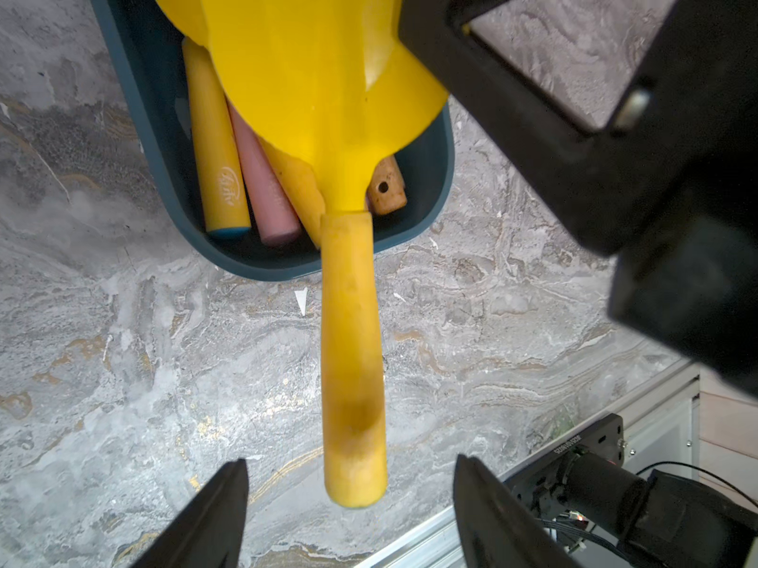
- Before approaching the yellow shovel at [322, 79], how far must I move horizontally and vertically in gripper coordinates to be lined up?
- left by 7 millimeters and up by 96 millimeters
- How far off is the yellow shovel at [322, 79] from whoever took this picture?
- 81 millimeters
